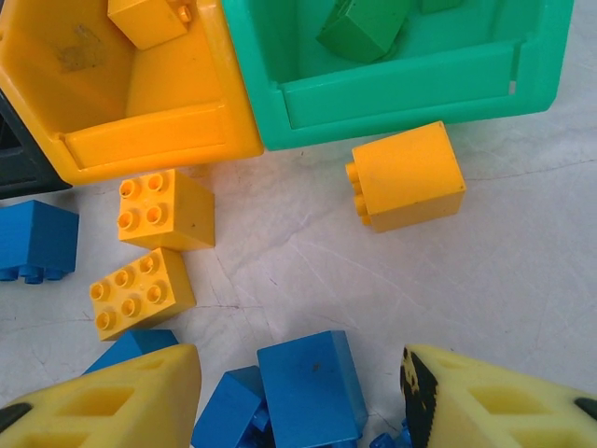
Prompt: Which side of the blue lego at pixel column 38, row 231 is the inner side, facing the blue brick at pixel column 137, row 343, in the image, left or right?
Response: right

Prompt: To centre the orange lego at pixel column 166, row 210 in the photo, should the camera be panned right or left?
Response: left

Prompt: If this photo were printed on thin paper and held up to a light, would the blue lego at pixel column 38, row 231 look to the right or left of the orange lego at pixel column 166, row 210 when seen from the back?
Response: right

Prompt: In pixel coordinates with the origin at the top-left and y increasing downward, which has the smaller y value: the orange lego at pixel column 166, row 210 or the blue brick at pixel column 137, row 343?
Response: the orange lego

